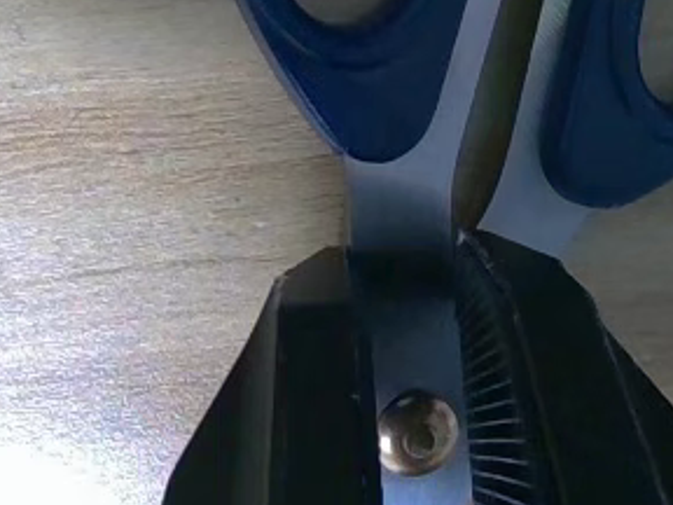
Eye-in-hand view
[request] For the log: distance between the scissors at (384, 104) and the surface at (302, 197)? Tell me briefly.
[reply] My estimate is 1.6 cm.
[request] Quick one: depth of the surface at (146, 400)? Tell me briefly.
[reply] About 11.2 cm.
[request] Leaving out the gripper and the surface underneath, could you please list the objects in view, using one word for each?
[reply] Scissors
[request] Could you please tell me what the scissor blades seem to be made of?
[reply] Shiny metal, likely steel
[request] what is distance of the surface at (17, 45) to the camera
Tell me briefly.
[reply] 10.2 cm from the camera.
[request] Judge whether the surface at (118, 202) lies more than 20 cm away from the camera.
[reply] No
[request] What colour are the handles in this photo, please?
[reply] Dark blue
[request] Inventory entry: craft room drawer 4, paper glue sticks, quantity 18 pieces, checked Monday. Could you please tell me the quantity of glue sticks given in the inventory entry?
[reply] The inventory entry gives a quantity of 18 pieces.
